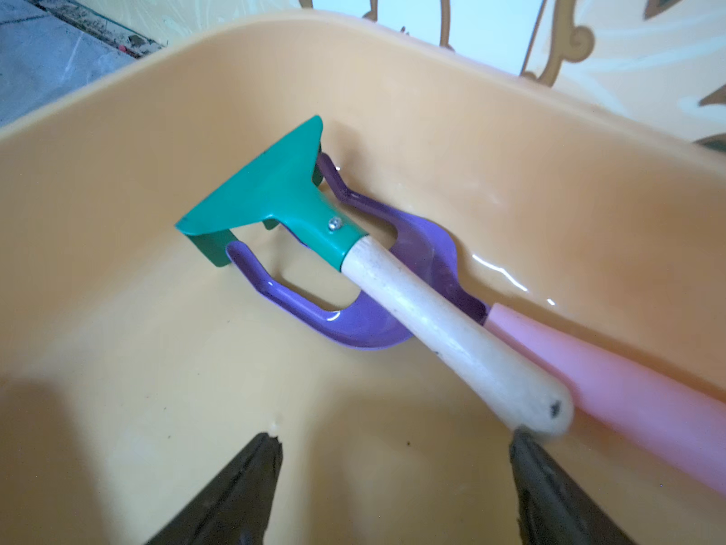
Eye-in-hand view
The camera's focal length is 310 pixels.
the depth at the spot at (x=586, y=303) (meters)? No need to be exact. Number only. 0.12
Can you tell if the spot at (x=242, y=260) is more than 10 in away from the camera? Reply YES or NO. NO
